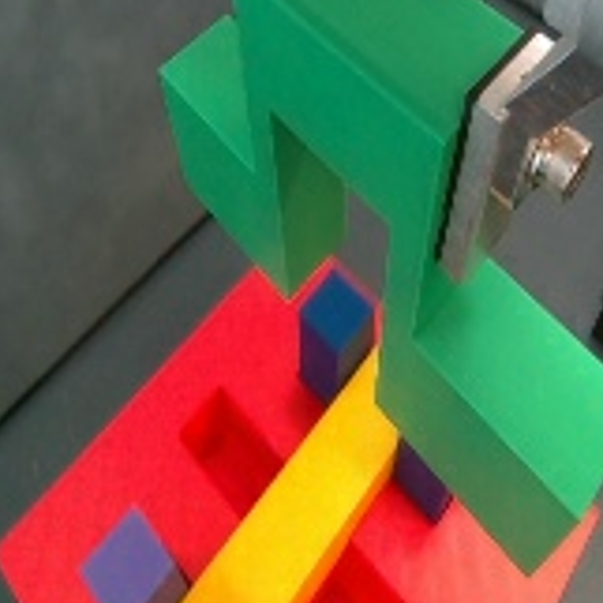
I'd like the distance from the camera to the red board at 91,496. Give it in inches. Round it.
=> 13in from the camera.
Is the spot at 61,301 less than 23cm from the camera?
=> No.
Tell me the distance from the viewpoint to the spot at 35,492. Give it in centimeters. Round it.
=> About 39cm.
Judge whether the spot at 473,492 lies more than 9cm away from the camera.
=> Yes.
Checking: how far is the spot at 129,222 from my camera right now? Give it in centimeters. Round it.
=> About 44cm from the camera.
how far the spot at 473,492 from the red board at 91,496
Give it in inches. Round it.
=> 9in or so.
